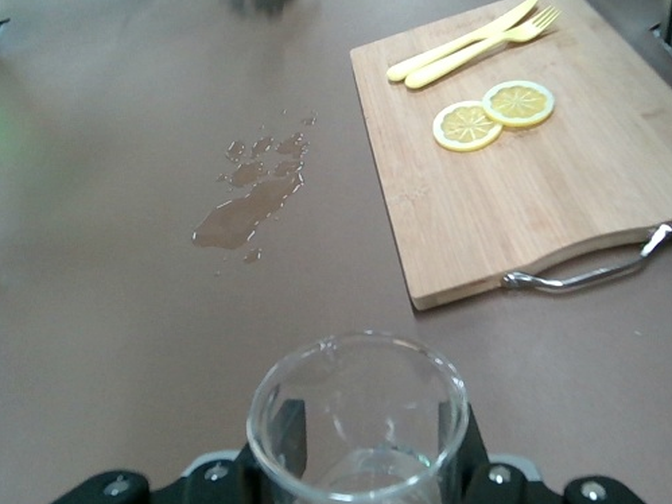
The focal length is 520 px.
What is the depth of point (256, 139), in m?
0.515
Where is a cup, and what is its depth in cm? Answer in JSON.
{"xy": [357, 418], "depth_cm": 22.1}
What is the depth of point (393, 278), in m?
0.372
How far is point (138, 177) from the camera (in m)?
0.524
